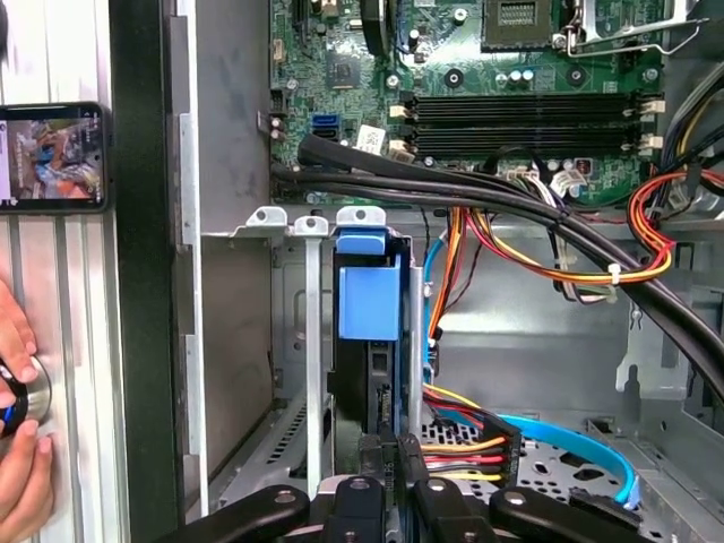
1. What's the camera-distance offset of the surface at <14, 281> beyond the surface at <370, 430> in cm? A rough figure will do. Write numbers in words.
Nineteen centimetres
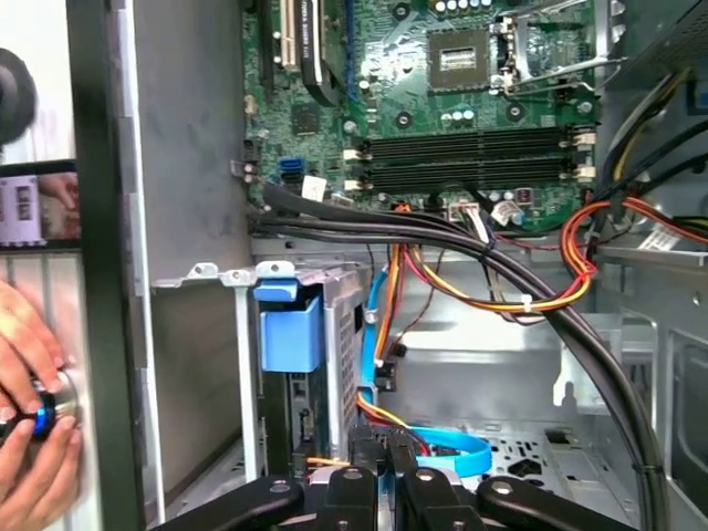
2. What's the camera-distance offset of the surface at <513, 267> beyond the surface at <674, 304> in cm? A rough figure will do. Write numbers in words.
Four centimetres
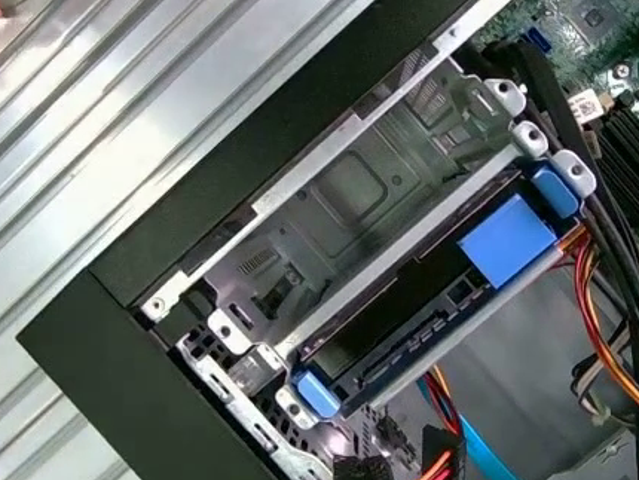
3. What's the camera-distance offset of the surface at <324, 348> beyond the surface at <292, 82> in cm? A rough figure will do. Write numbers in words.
Three centimetres
